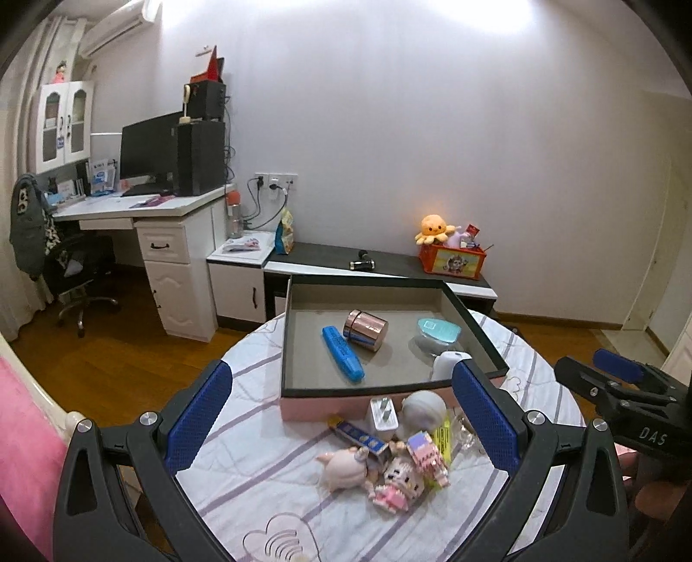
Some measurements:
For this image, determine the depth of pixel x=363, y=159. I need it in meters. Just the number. 1.274
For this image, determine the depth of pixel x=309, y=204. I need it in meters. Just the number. 1.410
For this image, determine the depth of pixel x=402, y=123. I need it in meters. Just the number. 1.163
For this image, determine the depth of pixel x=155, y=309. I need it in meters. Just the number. 1.423
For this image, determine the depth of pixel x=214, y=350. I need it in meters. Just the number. 1.240
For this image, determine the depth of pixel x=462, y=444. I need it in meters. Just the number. 0.245
